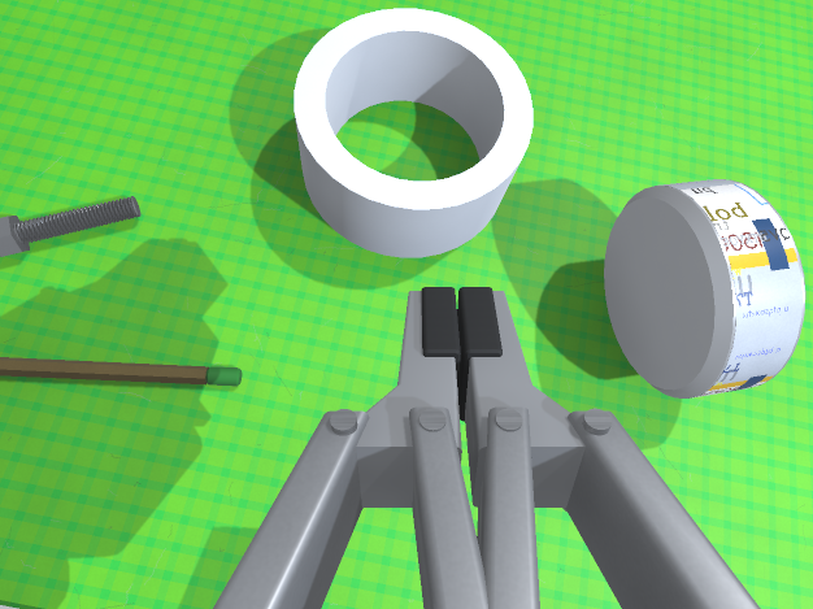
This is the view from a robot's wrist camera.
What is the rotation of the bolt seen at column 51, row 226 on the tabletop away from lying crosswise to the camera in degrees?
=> 19 deg
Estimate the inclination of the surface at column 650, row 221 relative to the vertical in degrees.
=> 0 deg
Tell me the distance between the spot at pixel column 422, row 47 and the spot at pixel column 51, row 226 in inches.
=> 7 inches
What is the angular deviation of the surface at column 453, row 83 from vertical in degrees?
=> 0 deg
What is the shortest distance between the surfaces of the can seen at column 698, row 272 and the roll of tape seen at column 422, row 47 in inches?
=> 2 inches
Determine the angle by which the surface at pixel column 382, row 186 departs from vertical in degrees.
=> 90 deg
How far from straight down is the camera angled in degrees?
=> 20 deg
